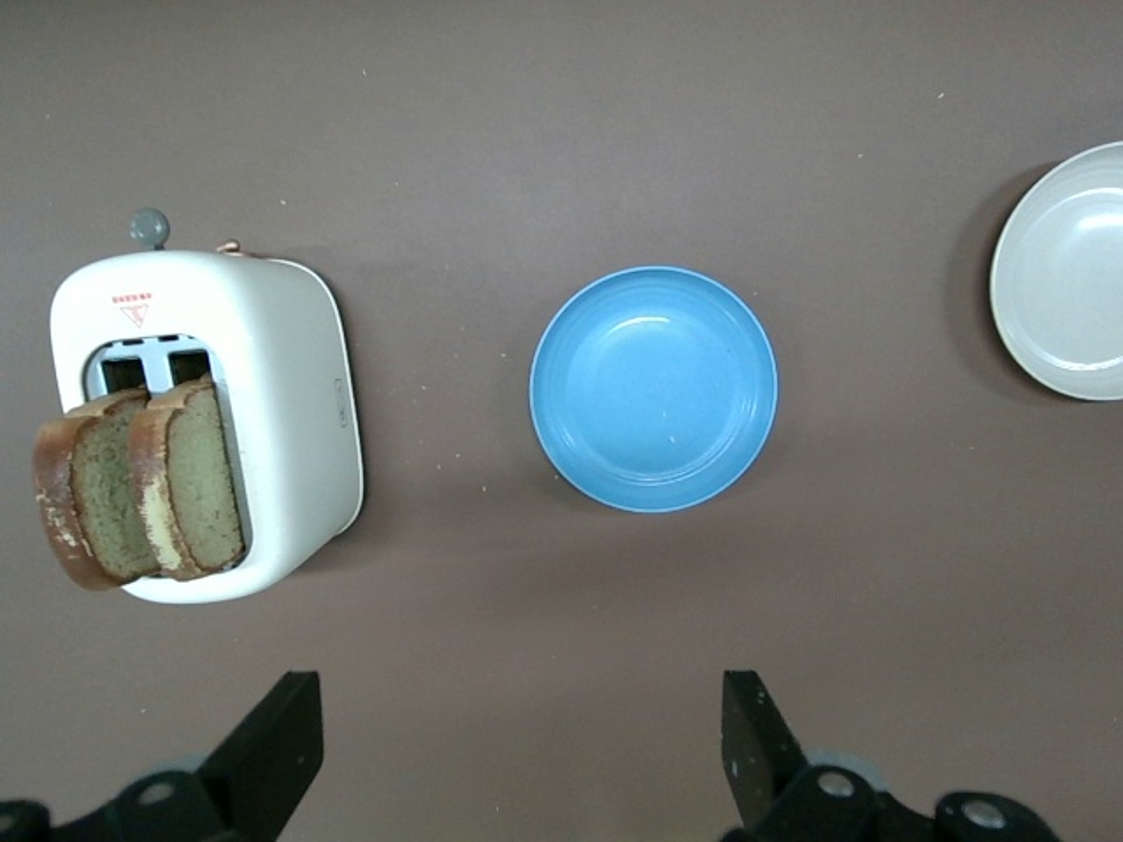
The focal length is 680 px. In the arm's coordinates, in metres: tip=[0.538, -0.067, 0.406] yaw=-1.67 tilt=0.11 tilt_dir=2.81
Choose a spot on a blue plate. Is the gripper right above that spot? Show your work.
Blue plate: at (653, 372)
Going straight down, the gripper lands at: (566, 410)
Gap right in the image ≈ 0.072 m
Gap up in the image ≈ 0.030 m
Image right, in the arm's axes = (cos(yaw), sin(yaw)) = (cos(-1.67), sin(-1.67)) = (-0.099, -0.995)
Image up, in the arm's axes = (-sin(yaw), cos(yaw)) = (0.995, -0.099)
Move = gap right * image right + gap up * image up = 0.072 * (-0.099, -0.995) + 0.030 * (0.995, -0.099) = (0.023, -0.075) m
New position = tip + move = (0.538, -0.067) + (0.023, -0.075) = (0.561, -0.142) m
Distance to move = sqrt(0.023^2 + (-0.075)^2) = 0.078 m
Lined up (within 0.02 m)? 0.078 >= 0.02, so no
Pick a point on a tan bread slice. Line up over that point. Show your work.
Tan bread slice: at (83, 486)
Going straight down, the gripper lands at: (566, 410)
Gap right in the image ≈ -0.249 m
Gap up in the image ≈ 0.000 m
Image right, in the arm's axes = (cos(yaw), sin(yaw)) = (cos(-1.67), sin(-1.67)) = (-0.099, -0.995)
Image up, in the arm's axes = (-sin(yaw), cos(yaw)) = (0.995, -0.099)
Move = gap right * image right + gap up * image up = -0.249 * (-0.099, -0.995) + 0.000 * (0.995, -0.099) = (0.025, 0.248) m
New position = tip + move = (0.538, -0.067) + (0.025, 0.248) = (0.563, 0.181) m
Distance to move = sqrt(0.025^2 + 0.248^2) = 0.249 m
Lined up to begin with (within 0.02 m)? 0.249 >= 0.02, so no
